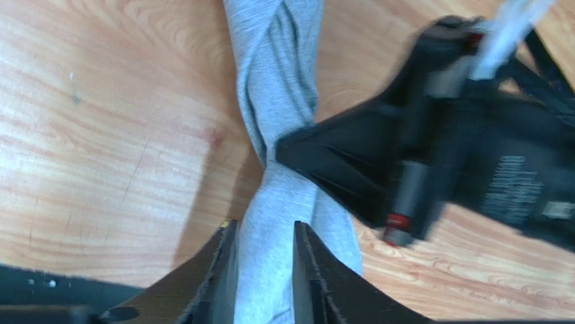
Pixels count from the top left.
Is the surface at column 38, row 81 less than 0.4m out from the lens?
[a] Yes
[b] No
[a]
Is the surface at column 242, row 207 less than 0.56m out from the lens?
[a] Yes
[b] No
[a]
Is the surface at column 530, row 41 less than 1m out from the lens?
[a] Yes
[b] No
[a]
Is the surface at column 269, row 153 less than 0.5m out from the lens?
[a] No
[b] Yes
[b]
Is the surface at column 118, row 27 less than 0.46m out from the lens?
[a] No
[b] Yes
[b]
